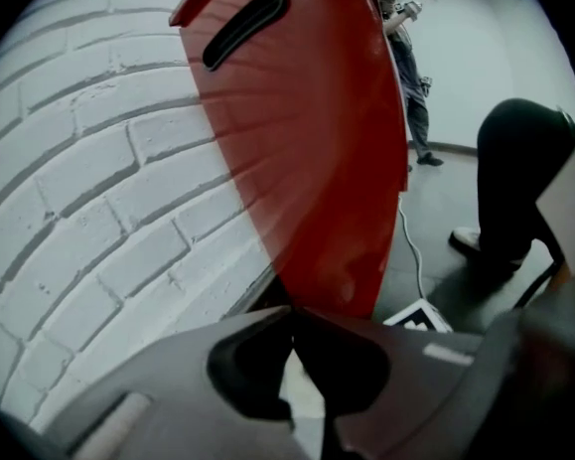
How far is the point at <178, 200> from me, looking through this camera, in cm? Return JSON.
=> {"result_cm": 19.7}
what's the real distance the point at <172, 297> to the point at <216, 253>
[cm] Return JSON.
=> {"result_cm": 10.7}
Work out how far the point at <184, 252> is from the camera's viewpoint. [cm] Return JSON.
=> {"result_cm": 20.8}
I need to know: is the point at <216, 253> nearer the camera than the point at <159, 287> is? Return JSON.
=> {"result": false}
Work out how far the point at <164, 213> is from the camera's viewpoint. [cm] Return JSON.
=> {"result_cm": 18.1}
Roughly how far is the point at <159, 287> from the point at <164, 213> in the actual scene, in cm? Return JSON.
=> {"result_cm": 11.1}
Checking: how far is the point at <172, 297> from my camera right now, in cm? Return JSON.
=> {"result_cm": 18.8}
